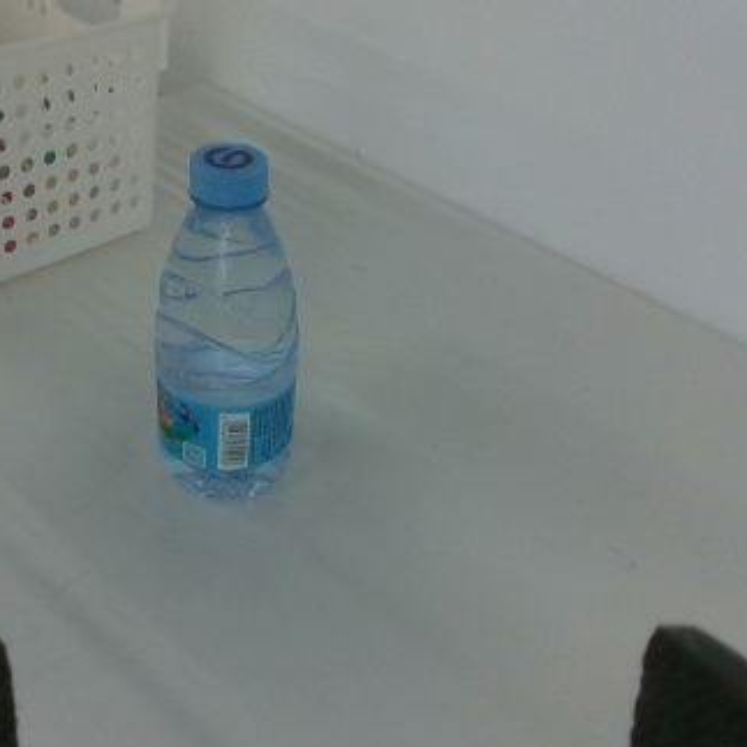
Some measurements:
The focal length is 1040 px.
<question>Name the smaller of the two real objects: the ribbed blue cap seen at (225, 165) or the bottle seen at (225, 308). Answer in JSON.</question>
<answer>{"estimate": "ribbed blue cap"}</answer>
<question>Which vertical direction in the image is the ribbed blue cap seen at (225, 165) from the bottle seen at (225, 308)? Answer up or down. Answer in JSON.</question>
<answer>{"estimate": "up"}</answer>
